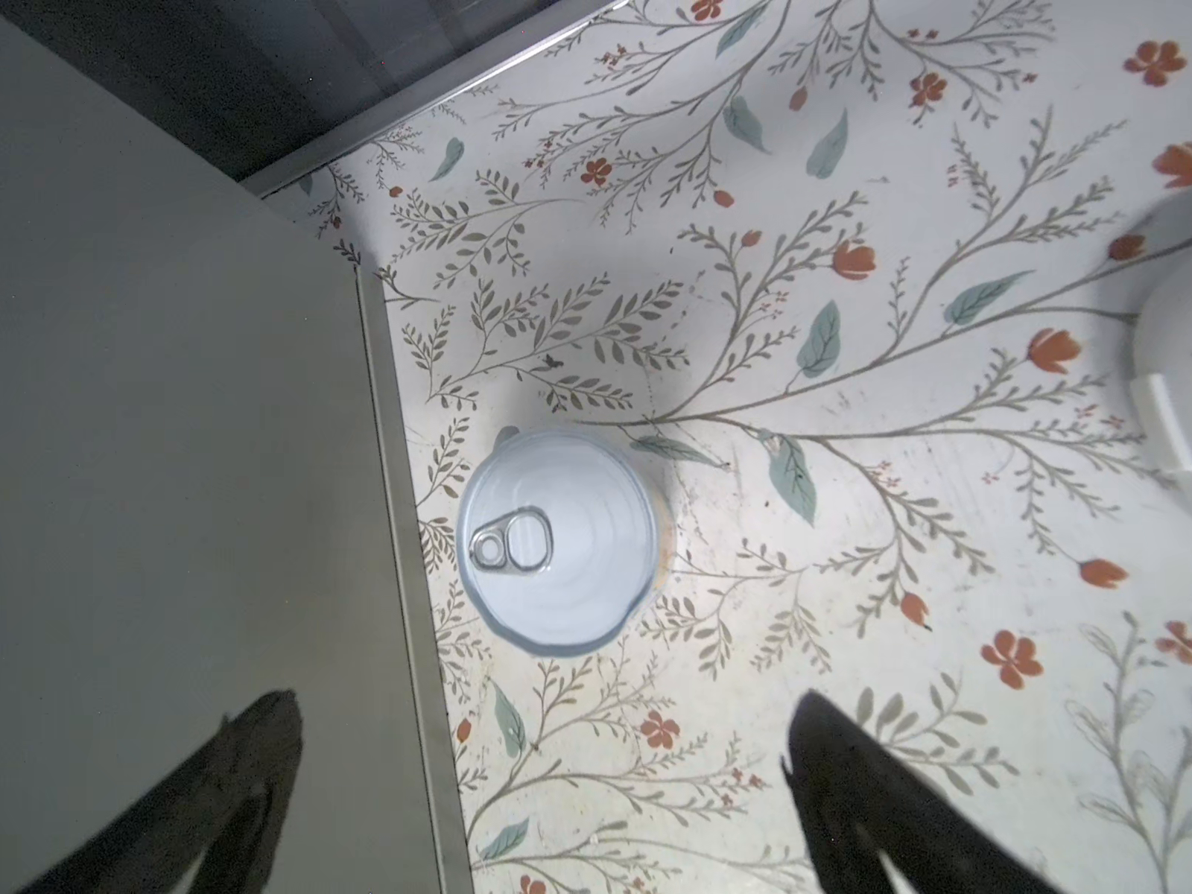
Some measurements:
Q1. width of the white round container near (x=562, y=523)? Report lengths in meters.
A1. 0.074 m.

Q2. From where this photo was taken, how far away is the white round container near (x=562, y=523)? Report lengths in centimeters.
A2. 17.6 cm.

